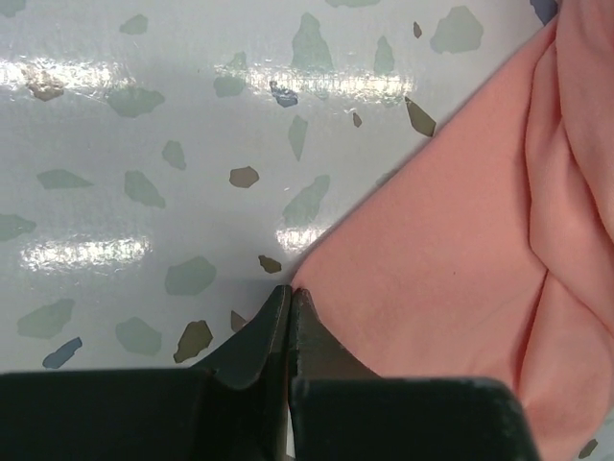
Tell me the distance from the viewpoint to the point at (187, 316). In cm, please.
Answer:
approximately 14.4 cm
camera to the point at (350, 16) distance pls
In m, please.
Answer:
approximately 0.127 m
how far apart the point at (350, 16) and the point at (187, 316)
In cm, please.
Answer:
approximately 12.4 cm
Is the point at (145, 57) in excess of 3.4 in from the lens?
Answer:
yes
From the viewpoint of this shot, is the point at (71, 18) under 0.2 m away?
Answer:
yes
